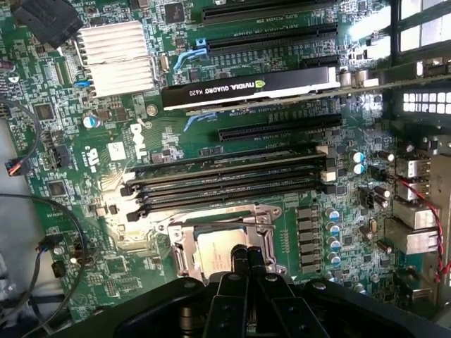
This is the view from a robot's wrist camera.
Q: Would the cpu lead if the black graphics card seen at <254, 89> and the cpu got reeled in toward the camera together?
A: no
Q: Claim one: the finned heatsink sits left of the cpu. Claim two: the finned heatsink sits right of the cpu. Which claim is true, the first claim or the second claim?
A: the first claim
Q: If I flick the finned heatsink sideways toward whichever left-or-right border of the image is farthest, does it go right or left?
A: right
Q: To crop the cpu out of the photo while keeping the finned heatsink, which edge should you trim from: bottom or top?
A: bottom
